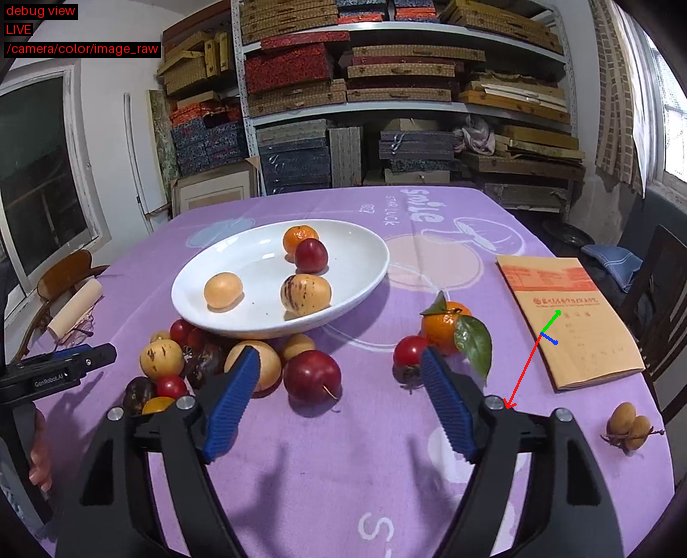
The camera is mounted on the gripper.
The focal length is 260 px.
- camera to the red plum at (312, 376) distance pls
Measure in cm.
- 16.8 centimetres.
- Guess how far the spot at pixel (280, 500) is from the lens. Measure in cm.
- 12.0 centimetres.
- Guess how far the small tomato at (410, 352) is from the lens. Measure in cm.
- 18.4 centimetres.
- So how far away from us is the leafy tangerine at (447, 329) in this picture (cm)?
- 18.9 centimetres.
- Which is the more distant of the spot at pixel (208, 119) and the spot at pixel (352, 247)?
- The spot at pixel (208, 119).
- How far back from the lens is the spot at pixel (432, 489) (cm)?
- 11.7 centimetres.
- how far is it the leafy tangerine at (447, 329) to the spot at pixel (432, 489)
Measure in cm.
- 11.9 centimetres.
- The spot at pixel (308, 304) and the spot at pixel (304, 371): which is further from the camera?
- The spot at pixel (308, 304).
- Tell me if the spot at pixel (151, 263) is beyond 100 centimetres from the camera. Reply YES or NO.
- NO.
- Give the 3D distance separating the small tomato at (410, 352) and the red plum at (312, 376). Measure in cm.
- 7.2 centimetres.
